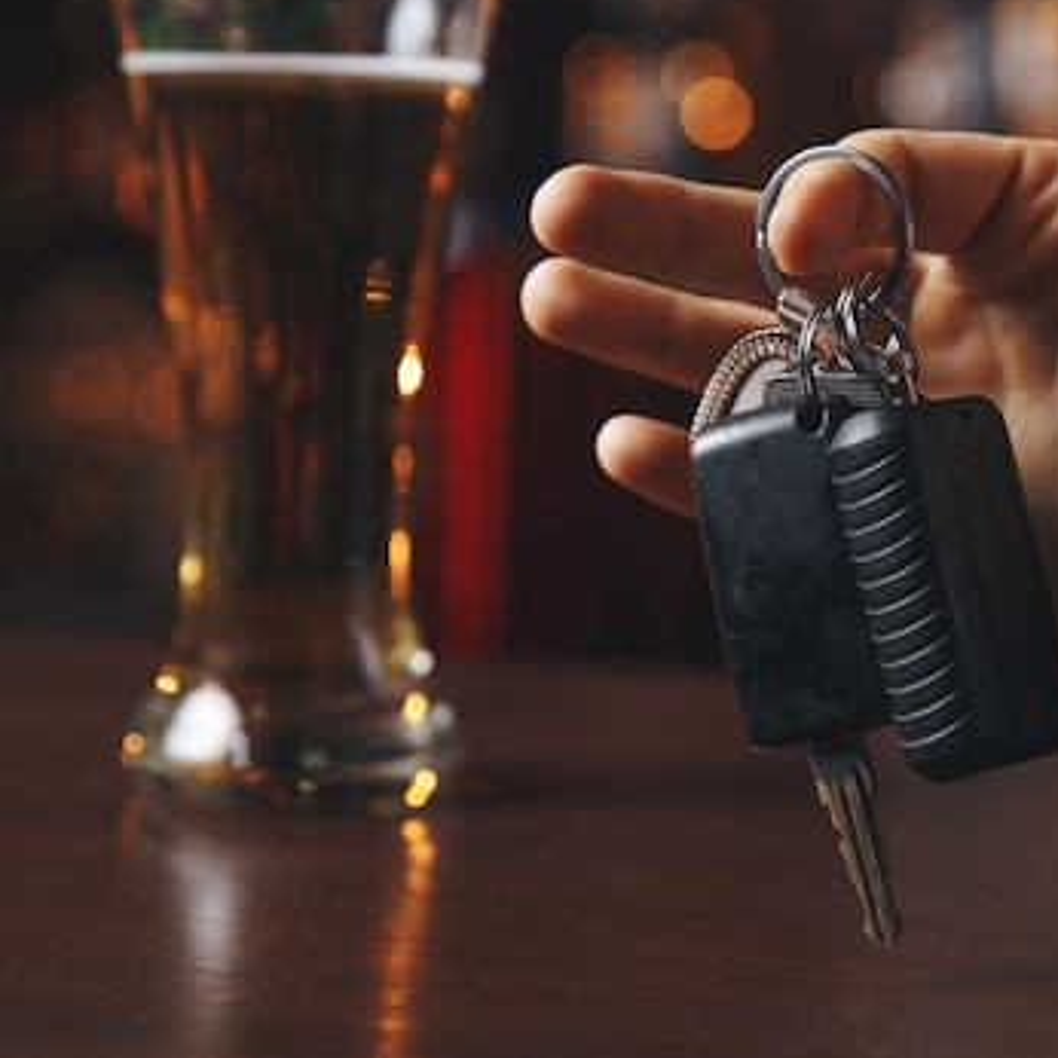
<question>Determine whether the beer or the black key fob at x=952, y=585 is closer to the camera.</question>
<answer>the black key fob</answer>
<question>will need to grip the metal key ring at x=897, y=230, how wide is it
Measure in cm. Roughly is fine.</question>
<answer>approximately 3 centimetres</answer>
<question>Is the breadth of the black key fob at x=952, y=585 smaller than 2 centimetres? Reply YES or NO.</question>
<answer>NO</answer>
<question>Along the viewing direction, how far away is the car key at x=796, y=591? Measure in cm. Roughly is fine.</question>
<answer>approximately 71 centimetres</answer>
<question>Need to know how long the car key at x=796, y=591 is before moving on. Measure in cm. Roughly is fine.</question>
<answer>approximately 11 centimetres</answer>
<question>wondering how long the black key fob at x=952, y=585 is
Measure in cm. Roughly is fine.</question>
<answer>approximately 7 centimetres</answer>
